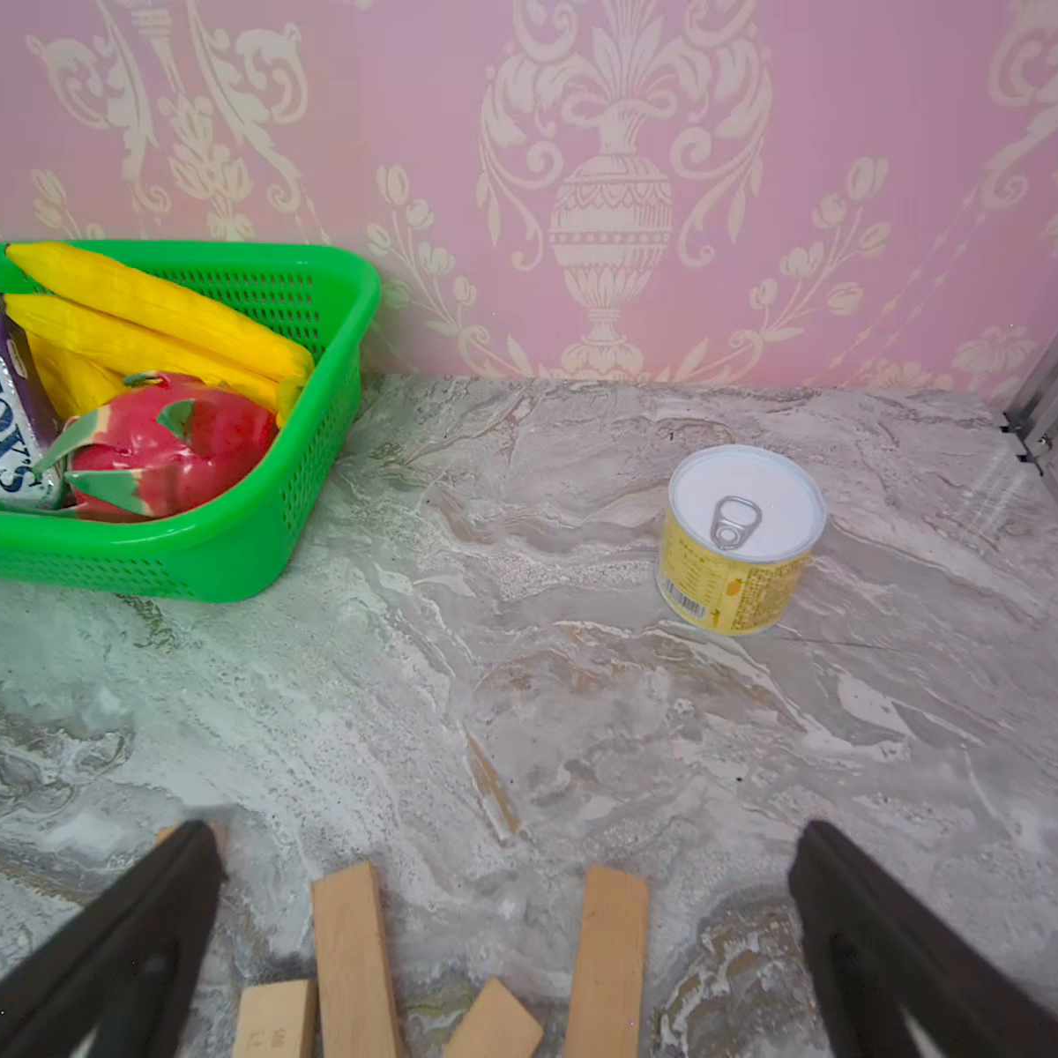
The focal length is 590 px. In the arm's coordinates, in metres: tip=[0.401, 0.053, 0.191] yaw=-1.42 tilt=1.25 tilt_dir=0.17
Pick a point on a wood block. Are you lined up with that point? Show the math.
Wood block: pixel (607, 994)
Going straight down, the gripper lands at: (524, 1021)
Gap right in the image ≈ 0.029 m
Gap up in the image ≈ 0.008 m
Image right, in the arm's axes = (cos(yaw), sin(yaw)) = (cos(-1.42), sin(-1.42)) = (0.150, -0.989)
Image up, in the arm's axes = (-sin(yaw), cos(yaw)) = (0.989, 0.150)
Move = gap right × image right + gap up × image up = 0.029 × (0.150, -0.989) + 0.008 × (0.989, 0.150) = (0.012, -0.027) m
Goal = tip + move = (0.401, 0.053) + (0.012, -0.027) = (0.413, 0.026) m
Length of the move = √(0.012² + (-0.027)²) = 0.030 m
Lined up (within 0.02 m)? 0.030 ≥ 0.02, so no
